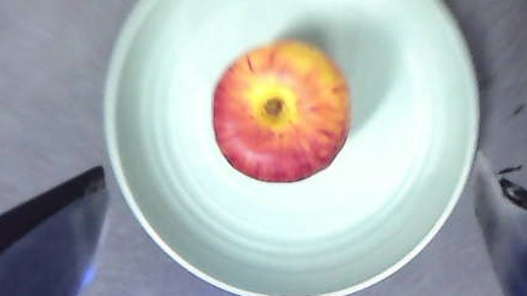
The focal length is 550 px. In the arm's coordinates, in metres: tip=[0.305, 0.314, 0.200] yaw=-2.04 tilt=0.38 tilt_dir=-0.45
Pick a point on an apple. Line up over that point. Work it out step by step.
Apple: at (282, 111)
Going straight down, the gripper lands at: (295, 136)
Gap right in the picture ≈ -0.006 m
Gap up in the picture ≈ 0.012 m
Picture right, in the arm's axes = (cos(yaw), sin(yaw)) = (cos(-2.04), sin(-2.04)) = (-0.452, -0.892)
Picture up, in the arm's axes = (-sin(yaw), cos(yaw)) = (0.892, -0.452)
Move = gap right * picture right + gap up * picture up = -0.006 * (-0.452, -0.892) + 0.012 * (0.892, -0.452) = (0.013, 0.000) m
New position = tip + move = (0.305, 0.314) + (0.013, 0.000) = (0.318, 0.314) m
Length of the move = sqrt(0.013^2 + 0.000^2) = 0.013 m
Lined up to begin with (within 0.02 m)? 0.013 < 0.02, so yes
